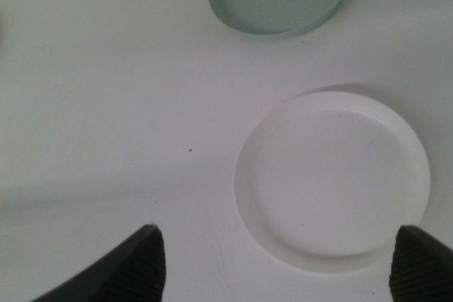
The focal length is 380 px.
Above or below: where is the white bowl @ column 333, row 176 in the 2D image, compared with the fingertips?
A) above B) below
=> A
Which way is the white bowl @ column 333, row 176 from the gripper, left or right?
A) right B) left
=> A
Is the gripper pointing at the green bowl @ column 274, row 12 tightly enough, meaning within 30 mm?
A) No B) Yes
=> A
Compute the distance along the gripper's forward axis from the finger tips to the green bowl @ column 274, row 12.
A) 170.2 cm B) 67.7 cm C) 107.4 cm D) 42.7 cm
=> D
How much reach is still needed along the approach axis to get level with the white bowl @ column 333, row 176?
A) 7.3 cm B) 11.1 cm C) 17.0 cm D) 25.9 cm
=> D
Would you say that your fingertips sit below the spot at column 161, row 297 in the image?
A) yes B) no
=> B
